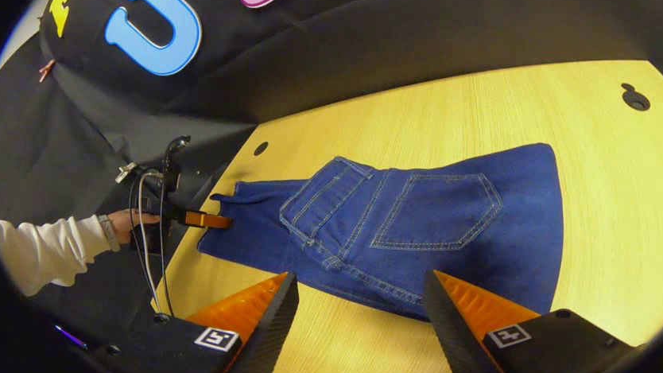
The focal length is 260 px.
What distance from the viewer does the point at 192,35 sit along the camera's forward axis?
404 mm

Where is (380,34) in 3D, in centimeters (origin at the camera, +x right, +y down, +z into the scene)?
(7.9, -29.3, 35.9)

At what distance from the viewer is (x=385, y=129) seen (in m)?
0.45

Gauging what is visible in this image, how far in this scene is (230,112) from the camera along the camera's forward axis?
2.176 ft

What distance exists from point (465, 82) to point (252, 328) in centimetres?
50.5

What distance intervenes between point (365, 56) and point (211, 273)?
59.3cm

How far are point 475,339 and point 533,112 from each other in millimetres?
373

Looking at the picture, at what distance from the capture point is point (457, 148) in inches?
13.31

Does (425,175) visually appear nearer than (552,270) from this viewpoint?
No

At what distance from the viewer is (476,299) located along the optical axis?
101mm

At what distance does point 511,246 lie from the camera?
0.20 metres

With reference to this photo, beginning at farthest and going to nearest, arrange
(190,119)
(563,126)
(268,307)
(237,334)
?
1. (190,119)
2. (563,126)
3. (268,307)
4. (237,334)

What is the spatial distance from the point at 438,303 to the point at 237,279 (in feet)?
1.36

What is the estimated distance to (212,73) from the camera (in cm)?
52.1

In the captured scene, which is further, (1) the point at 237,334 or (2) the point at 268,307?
(2) the point at 268,307

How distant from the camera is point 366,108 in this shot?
1.668 ft

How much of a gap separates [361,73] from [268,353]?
0.51 meters

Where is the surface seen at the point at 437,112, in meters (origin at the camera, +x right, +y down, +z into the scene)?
(0.182, -0.143, 0.395)

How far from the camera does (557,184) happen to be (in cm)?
19.8

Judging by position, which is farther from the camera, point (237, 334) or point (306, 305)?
point (306, 305)

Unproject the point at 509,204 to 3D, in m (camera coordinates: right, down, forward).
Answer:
(0.188, 0.026, 0.223)

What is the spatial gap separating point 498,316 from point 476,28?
0.44 metres

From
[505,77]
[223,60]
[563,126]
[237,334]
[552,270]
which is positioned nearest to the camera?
[237,334]
